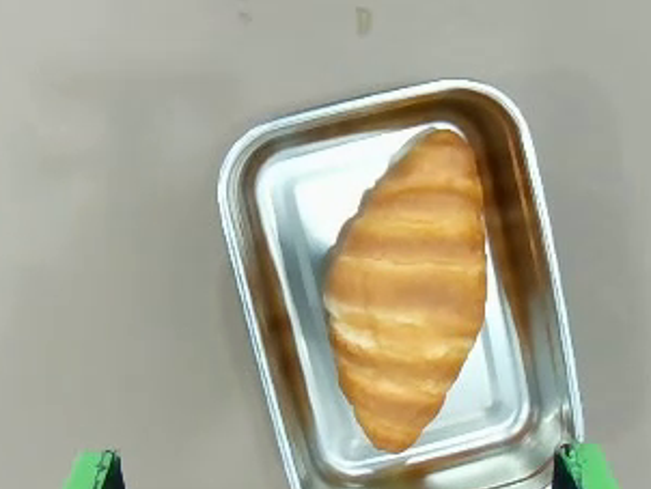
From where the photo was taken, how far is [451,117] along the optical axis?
13.70 inches

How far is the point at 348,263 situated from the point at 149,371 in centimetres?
11.3

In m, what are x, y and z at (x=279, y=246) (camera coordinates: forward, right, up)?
(0.358, -0.021, -0.001)

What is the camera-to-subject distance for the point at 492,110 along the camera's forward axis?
0.32m

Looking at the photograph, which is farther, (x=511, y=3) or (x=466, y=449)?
(x=466, y=449)

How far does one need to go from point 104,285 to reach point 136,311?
0.065 feet

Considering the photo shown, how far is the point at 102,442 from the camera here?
1.211 ft

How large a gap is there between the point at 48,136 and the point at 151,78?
0.186ft

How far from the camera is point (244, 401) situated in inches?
14.51

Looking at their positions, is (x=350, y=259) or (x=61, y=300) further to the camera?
(x=61, y=300)

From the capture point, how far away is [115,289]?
1.179 ft

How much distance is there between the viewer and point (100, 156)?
351 millimetres

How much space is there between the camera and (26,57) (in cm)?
34.4

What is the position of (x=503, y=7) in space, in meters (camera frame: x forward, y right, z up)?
(0.346, 0.083, 0.110)

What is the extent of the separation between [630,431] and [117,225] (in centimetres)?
27.6

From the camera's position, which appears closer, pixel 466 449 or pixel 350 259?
pixel 350 259

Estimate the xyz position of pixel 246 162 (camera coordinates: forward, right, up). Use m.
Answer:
(0.346, -0.035, 0.037)

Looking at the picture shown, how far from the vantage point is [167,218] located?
0.36 meters

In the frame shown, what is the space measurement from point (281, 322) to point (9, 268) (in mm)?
134

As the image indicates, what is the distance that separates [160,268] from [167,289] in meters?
0.01

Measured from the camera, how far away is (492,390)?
0.37 m
